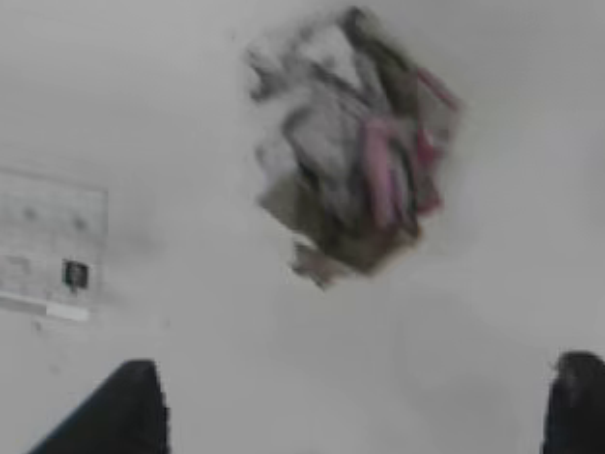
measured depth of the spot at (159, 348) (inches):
8.2
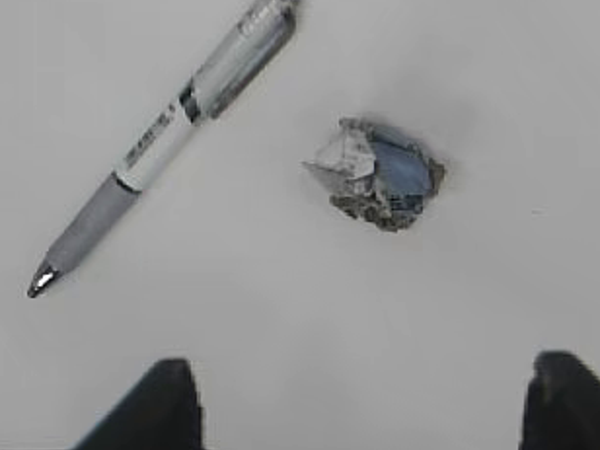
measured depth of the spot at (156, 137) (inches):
12.4
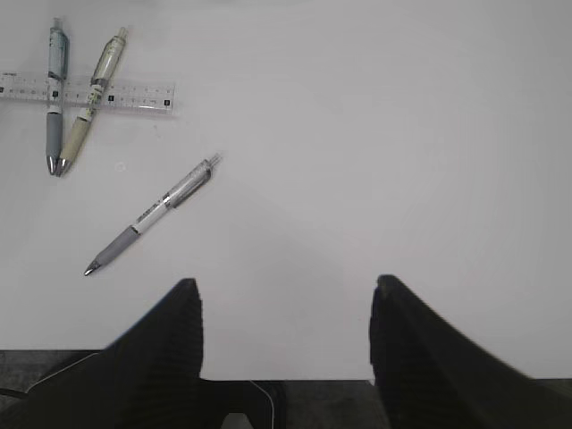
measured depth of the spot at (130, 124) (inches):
15.7
